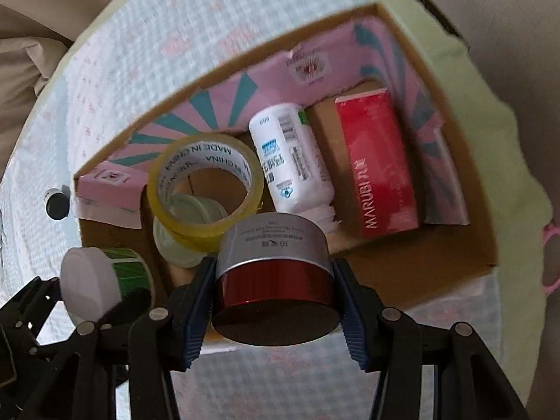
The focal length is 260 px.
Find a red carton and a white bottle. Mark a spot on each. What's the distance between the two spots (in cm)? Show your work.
Red carton: pixel (377, 164), depth ≈ 16.4 cm
White bottle: pixel (293, 164), depth ≈ 18.2 cm
Gap across the image ≈ 5.7 cm
Depth gap = 18.2 − 16.4 = 1.8 cm
Distance = √(gap across the image² + depth gap²) = √(5.7² + 1.8²) = 6.0 cm
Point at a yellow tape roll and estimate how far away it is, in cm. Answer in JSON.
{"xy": [205, 190], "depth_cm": 25.9}
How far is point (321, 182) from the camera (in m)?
0.184
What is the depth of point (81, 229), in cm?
20.2
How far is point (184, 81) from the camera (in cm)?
27.6
